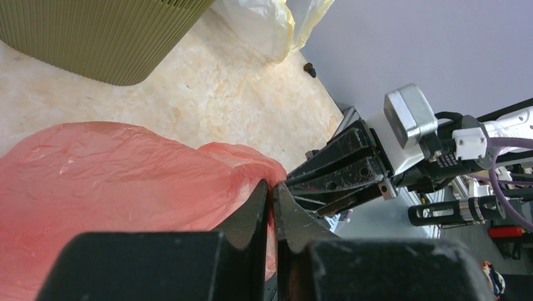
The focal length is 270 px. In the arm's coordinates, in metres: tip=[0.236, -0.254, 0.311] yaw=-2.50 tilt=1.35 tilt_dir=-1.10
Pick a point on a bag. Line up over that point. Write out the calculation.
Bag: at (97, 175)
Spot straight below the gripper: (135, 236)
Offset right in the image: about -0.065 m
Offset up in the image: about 0.058 m
Image right, in the arm's axes = (cos(yaw), sin(yaw)) = (cos(-2.50), sin(-2.50)) = (-0.801, -0.598)
Image up, in the arm's axes = (-sin(yaw), cos(yaw)) = (0.598, -0.801)
Move = offset right * image right + offset up * image up = -0.065 * (-0.801, -0.598) + 0.058 * (0.598, -0.801) = (0.087, -0.008) m
Goal = tip + move = (0.236, -0.254) + (0.087, -0.008) = (0.323, -0.262) m
Distance to move = sqrt(0.087^2 + (-0.008)^2) = 0.087 m
Lined up before moving (within 0.02 m)? 0.087 >= 0.02, so no
